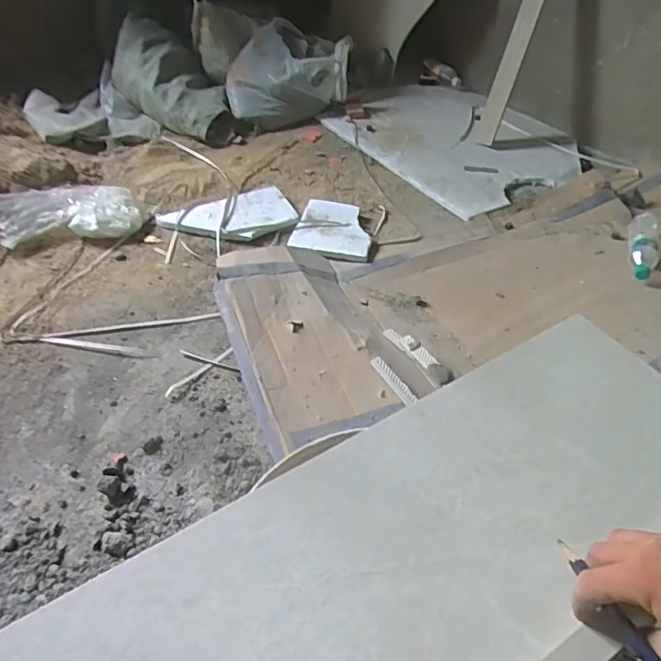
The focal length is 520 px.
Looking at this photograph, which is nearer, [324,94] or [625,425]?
[625,425]

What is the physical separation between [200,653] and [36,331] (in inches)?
35.10

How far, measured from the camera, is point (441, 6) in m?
1.765

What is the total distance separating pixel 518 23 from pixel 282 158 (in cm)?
76.6

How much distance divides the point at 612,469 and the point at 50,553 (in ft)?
2.593

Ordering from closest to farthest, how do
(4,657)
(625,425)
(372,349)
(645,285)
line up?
1. (4,657)
2. (625,425)
3. (372,349)
4. (645,285)

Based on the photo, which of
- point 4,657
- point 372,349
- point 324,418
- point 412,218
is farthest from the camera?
point 412,218

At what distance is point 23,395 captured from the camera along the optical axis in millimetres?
986

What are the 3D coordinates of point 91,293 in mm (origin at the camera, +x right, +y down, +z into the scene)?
(-537, -83, 1181)

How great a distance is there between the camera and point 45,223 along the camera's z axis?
1248 mm

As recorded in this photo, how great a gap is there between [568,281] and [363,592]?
1.034 metres

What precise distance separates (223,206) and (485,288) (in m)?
0.690

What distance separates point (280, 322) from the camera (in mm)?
1043

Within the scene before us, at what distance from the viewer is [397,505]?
46.8cm

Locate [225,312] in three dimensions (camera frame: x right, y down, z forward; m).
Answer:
(-0.207, -0.036, 1.037)

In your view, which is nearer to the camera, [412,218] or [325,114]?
[412,218]

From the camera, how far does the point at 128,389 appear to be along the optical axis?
1005 mm

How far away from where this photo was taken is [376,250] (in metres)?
1.293

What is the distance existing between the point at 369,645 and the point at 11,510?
71.1cm

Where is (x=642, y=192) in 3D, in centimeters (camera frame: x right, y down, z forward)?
(86.4, -38.1, 145.2)

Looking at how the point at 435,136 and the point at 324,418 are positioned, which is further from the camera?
the point at 435,136

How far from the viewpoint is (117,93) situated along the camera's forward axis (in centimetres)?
168.5

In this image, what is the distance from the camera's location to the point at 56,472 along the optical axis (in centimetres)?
89.4
